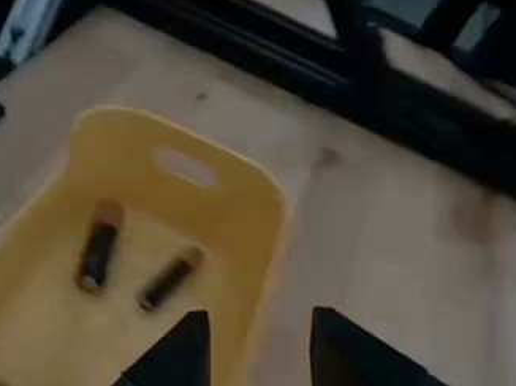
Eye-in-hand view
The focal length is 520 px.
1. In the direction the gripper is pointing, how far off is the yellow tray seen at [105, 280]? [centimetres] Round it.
Estimated 12 centimetres.
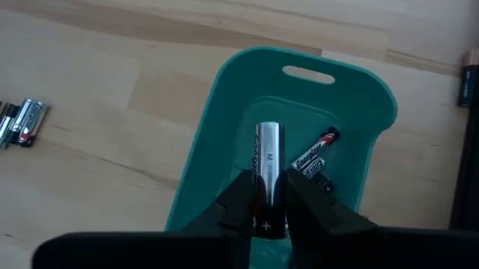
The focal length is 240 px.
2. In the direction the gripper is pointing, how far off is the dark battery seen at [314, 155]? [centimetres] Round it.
Estimated 7 centimetres.
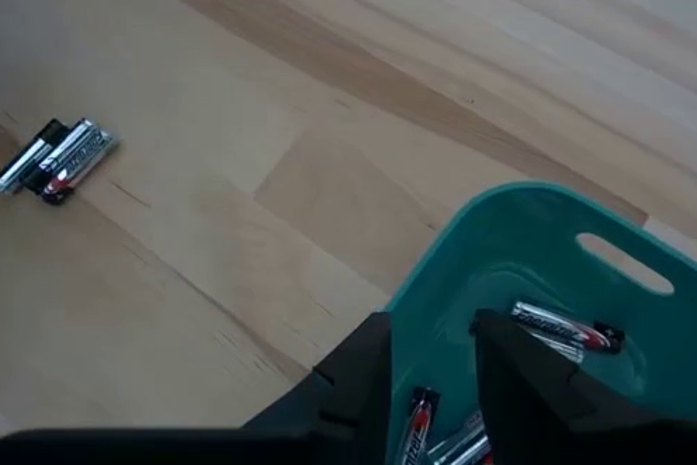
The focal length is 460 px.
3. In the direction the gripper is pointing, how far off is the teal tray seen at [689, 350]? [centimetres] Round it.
Estimated 3 centimetres.
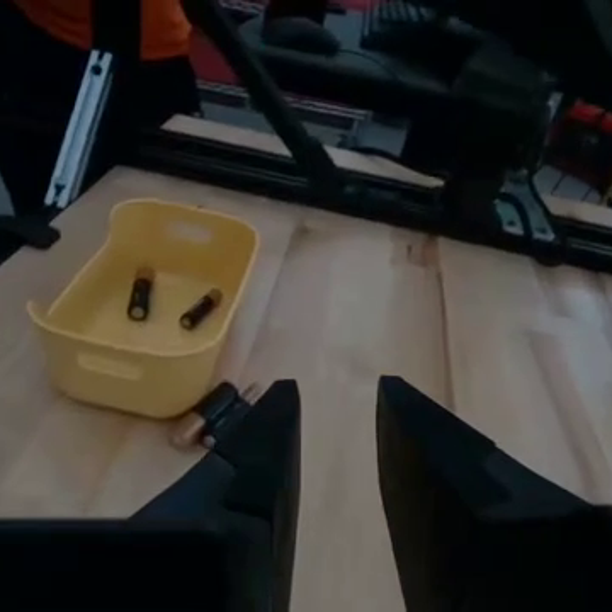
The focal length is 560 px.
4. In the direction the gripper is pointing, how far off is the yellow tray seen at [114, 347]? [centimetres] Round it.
Estimated 15 centimetres.
